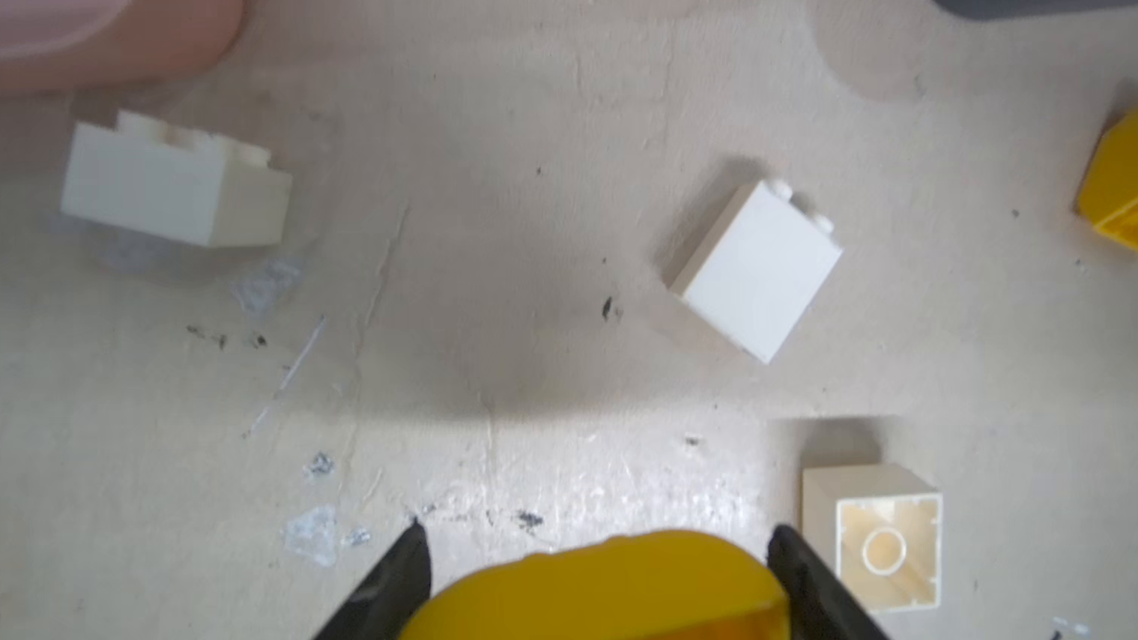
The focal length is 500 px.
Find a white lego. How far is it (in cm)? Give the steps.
Pixel: (757, 270)
Opposite edges: (716, 329), (799, 210)
Span in pixels = sqrt((799 - 716)**2 + (329 - 210)**2) = 145 px
Physical span ~ 3.9 cm
Distance = focal length * physical span / span in pixels = 500 * 3.9 / 145 = 13.4 cm
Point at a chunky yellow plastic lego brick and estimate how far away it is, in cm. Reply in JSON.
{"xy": [632, 629], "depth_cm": 7.1}
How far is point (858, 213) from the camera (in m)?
0.159
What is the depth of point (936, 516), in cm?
14.2
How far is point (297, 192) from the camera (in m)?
0.144
